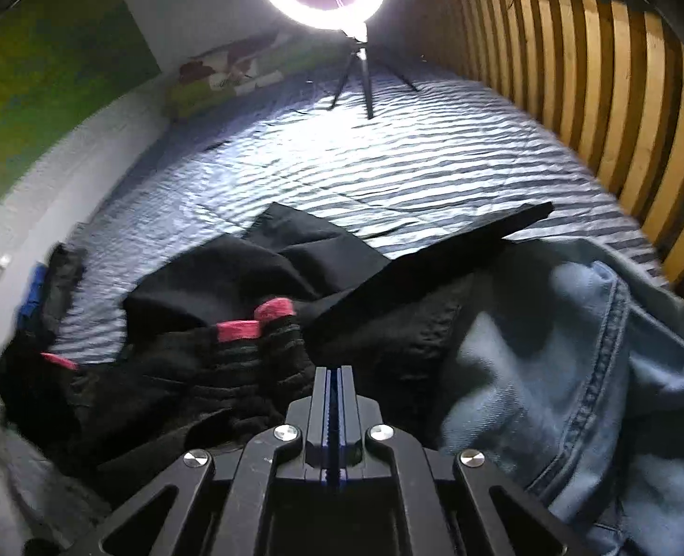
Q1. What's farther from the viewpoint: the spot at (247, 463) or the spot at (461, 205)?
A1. the spot at (461, 205)

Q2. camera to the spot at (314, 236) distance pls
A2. approximately 30.9 centimeters

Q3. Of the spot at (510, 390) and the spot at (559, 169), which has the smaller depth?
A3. the spot at (510, 390)

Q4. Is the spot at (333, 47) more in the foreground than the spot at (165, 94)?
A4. yes

